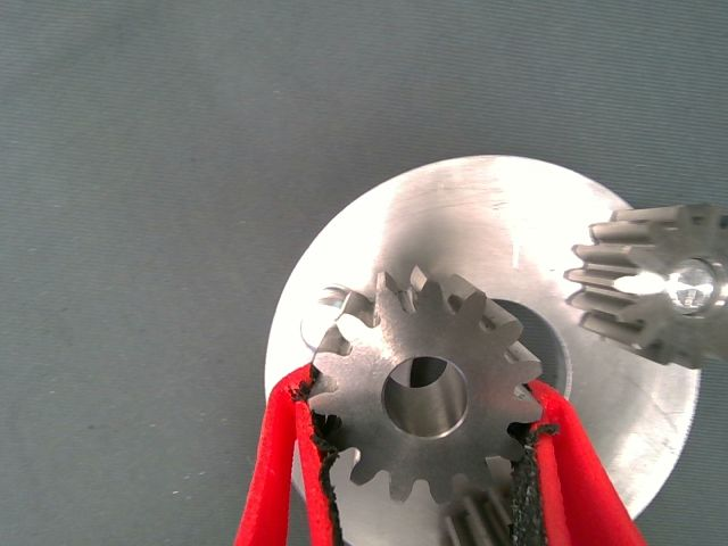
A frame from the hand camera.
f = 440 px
The planetary gear at [424, 393] appears at a camera distance of 0.091 m.
The camera's distance to the bare carrier pin at [327, 302] comes out to 0.126 m.
The vector from the bare carrier pin at [327, 302] to the planetary gear at [424, 393] has a length of 0.045 m.
The Euclidean distance from the silver disc at [478, 228] to the surface at [182, 416] measures 0.107 m.
